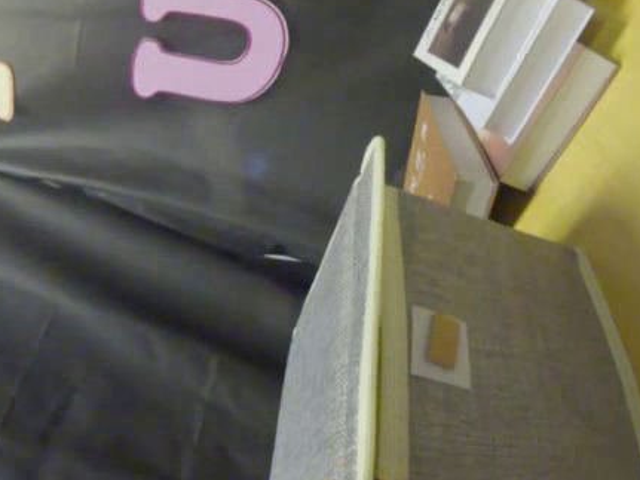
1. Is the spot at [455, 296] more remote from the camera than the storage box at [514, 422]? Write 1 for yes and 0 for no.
1
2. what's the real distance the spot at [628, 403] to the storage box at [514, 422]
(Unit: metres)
roughly 0.098 metres
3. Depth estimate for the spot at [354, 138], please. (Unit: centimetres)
97.8 centimetres from the camera.
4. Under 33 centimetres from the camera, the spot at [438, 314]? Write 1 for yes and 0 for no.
1
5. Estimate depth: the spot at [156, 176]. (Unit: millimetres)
It's roughly 1131 millimetres from the lens.
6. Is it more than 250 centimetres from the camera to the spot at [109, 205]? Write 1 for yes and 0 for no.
0
